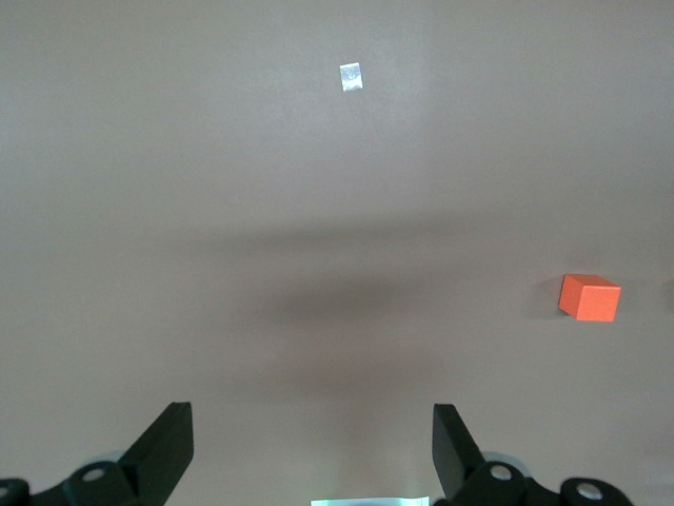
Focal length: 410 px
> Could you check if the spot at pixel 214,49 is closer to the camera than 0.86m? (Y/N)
Y
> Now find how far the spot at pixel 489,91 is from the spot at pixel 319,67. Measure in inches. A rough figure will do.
8in
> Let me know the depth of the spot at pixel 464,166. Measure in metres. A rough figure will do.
0.52m
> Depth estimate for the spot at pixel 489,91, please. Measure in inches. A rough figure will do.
20in
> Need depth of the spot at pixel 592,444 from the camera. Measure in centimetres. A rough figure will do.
63cm
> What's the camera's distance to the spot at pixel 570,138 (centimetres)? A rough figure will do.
52cm
